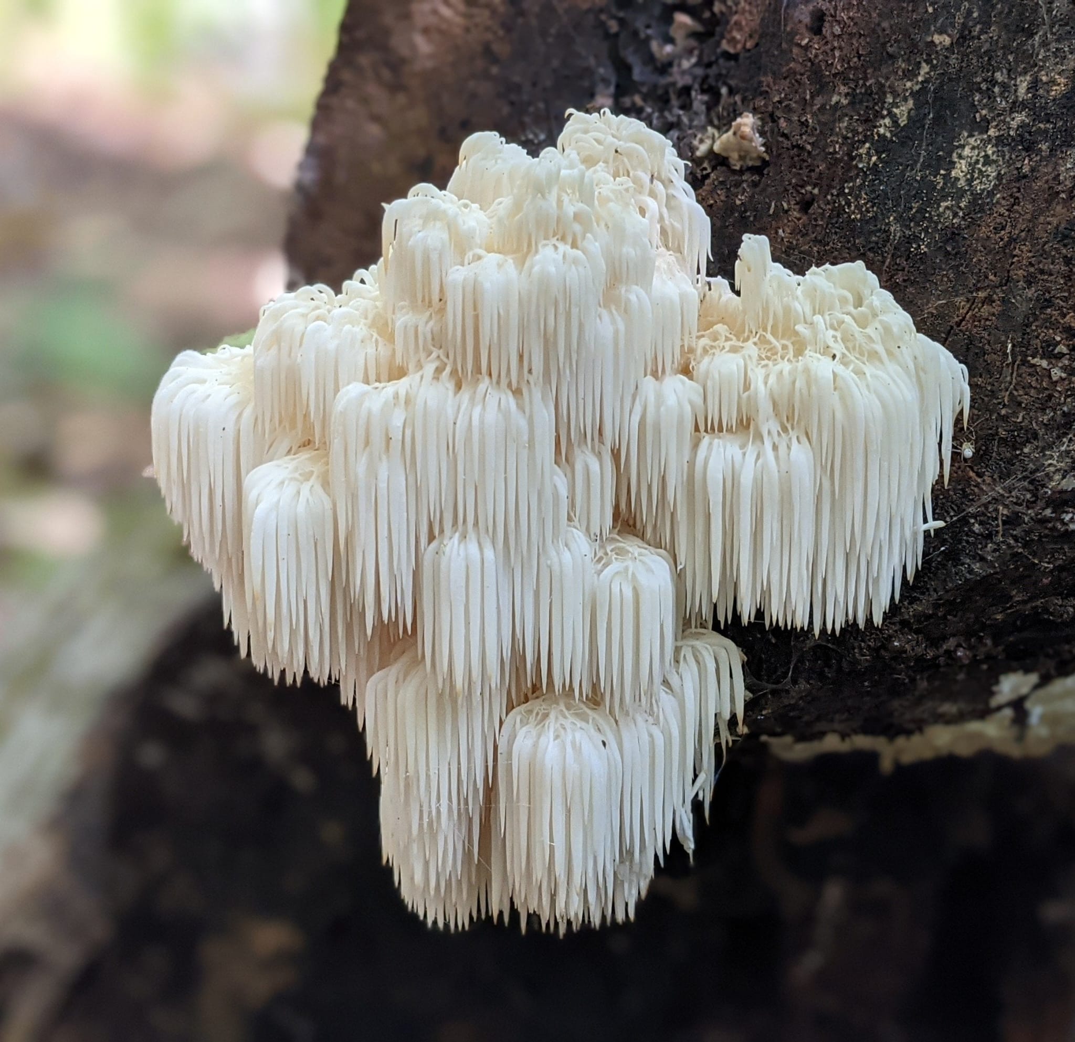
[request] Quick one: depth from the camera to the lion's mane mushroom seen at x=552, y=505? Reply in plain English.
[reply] In this image, the depth of the lion's mane mushroom seen at x=552, y=505 is roughly 237 mm.
